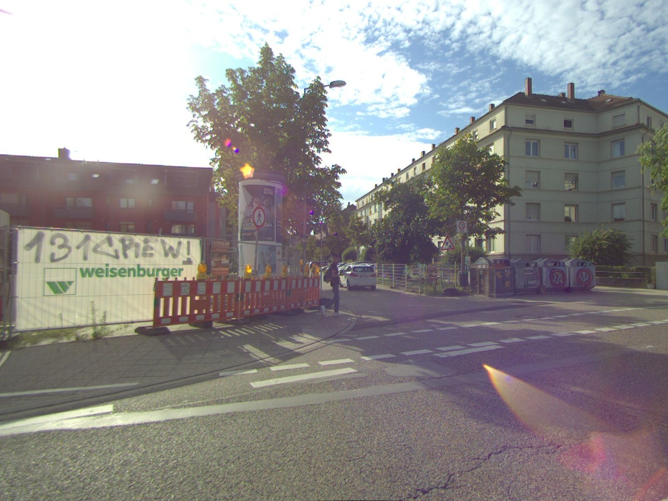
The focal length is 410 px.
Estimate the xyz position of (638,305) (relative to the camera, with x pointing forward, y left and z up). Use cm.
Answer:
(1197, -933, -163)

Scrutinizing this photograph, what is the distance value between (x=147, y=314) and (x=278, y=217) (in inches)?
211

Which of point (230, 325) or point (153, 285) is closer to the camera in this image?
point (153, 285)

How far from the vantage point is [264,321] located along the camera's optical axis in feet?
33.4

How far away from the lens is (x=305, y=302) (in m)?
13.4

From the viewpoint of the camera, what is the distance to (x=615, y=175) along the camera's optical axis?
42679 mm

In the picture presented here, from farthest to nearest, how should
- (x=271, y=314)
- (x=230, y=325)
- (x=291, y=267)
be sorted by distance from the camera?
(x=291, y=267)
(x=271, y=314)
(x=230, y=325)

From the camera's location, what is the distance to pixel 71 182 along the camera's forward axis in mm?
49445

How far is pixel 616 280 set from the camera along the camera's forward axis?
22187mm

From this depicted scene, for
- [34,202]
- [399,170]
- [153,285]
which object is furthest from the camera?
[399,170]

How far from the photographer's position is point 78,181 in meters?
49.8

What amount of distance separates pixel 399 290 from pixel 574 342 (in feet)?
49.0

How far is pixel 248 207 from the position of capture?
12.8m

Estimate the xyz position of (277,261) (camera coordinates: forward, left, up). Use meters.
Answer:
(13.18, 1.77, -0.32)

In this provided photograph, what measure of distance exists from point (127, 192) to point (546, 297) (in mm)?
47545

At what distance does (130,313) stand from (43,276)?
64.1 inches

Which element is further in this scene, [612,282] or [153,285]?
[612,282]

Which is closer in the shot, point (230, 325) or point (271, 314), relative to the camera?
point (230, 325)

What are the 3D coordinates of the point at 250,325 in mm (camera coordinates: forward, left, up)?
(9585, 1907, -1653)

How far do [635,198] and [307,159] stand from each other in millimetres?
36929

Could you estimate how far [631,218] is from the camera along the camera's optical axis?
37.2 m

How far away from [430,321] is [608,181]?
39.4 metres

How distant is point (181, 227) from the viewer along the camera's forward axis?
172 ft
